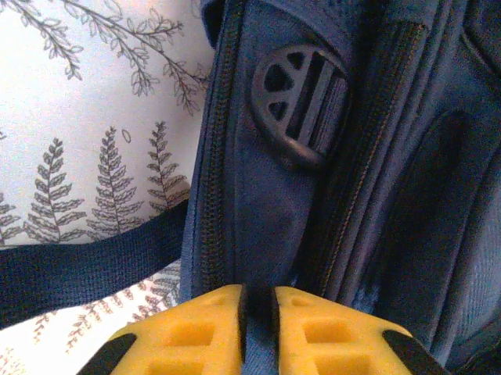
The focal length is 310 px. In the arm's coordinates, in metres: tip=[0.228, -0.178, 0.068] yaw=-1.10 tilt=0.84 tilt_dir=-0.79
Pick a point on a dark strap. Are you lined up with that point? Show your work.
Dark strap: at (44, 277)
Spot straight below the gripper: (257, 298)
Offset right in the image ~ -0.044 m
Offset up in the image ~ 0.006 m
Image right, in the arm's axes = (cos(yaw), sin(yaw)) = (cos(-1.10), sin(-1.10)) = (0.454, -0.891)
Image up, in the arm's axes = (-sin(yaw), cos(yaw)) = (0.891, 0.454)
Move = offset right * image right + offset up * image up = -0.044 * (0.454, -0.891) + 0.006 * (0.891, 0.454) = (-0.015, 0.042) m
New position = tip + move = (0.228, -0.178) + (-0.015, 0.042) = (0.213, -0.136) m
Length of the move = sqrt((-0.015)**2 + 0.042**2) = 0.045 m
Lined up (within 0.02 m)? 0.045 >= 0.02, so no
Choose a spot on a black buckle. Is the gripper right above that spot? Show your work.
Black buckle: at (300, 83)
Spot straight below the gripper: (257, 298)
Offset right in the image ~ 0.017 m
Offset up in the image ~ 0.064 m
Image right, in the arm's axes = (cos(yaw), sin(yaw)) = (cos(-1.10), sin(-1.10)) = (0.454, -0.891)
Image up, in the arm's axes = (-sin(yaw), cos(yaw)) = (0.891, 0.454)
Move = offset right * image right + offset up * image up = 0.017 * (0.454, -0.891) + 0.064 * (0.891, 0.454) = (0.065, 0.014) m
New position = tip + move = (0.228, -0.178) + (0.065, 0.014) = (0.293, -0.164) m
Length of the move = sqrt(0.065**2 + 0.014**2) = 0.066 m
Lined up (within 0.02 m)? 0.066 >= 0.02, so no
